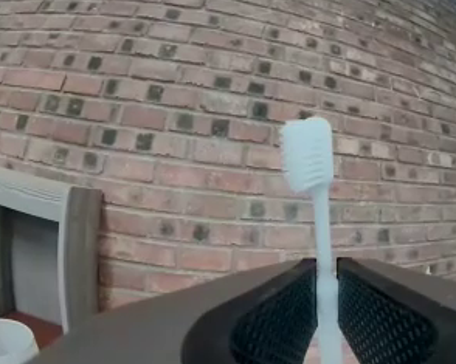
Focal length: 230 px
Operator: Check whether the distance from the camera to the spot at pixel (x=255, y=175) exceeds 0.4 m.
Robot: yes
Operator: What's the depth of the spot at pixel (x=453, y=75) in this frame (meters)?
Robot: 0.549
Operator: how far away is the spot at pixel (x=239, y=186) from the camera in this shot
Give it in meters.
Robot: 0.534
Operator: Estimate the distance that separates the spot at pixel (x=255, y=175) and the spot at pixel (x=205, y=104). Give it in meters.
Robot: 0.202
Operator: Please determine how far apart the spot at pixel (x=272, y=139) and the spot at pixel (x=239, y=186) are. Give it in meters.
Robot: 0.131
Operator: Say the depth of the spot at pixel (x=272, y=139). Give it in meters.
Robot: 0.541
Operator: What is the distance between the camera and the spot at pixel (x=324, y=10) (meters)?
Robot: 0.574
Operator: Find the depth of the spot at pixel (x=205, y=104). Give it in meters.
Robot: 0.551
